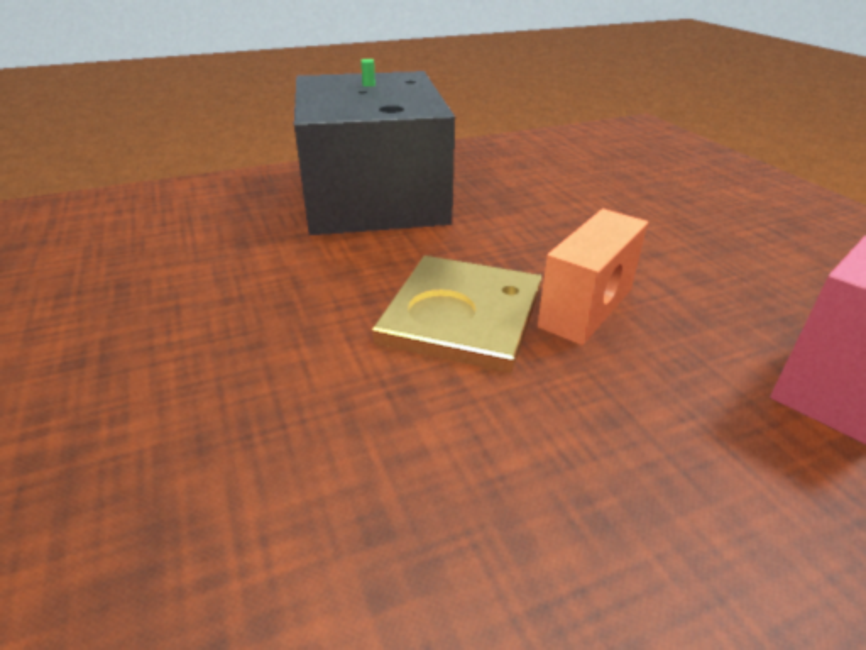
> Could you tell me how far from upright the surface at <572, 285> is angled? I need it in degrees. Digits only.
0
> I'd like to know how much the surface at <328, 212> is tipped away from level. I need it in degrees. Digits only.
90
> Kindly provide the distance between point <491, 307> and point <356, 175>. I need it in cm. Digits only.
12
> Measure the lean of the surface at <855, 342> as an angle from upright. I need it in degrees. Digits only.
0
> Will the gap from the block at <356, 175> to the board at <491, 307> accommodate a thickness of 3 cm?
Yes.
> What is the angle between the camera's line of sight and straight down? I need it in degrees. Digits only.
54
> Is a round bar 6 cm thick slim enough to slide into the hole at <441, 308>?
No.
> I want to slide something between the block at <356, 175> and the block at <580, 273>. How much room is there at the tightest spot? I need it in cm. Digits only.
10
